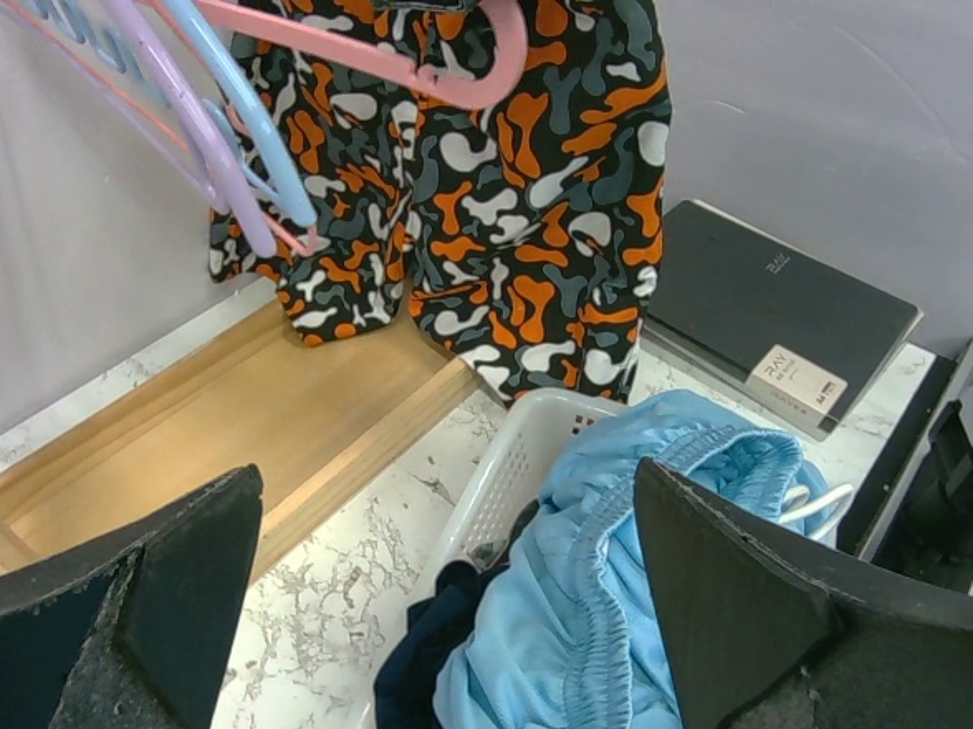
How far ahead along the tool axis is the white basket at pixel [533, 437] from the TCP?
Ignoring sideways offset, the white basket is ahead of the fingertips along the approach axis by 25.6 centimeters.
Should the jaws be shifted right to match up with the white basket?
yes
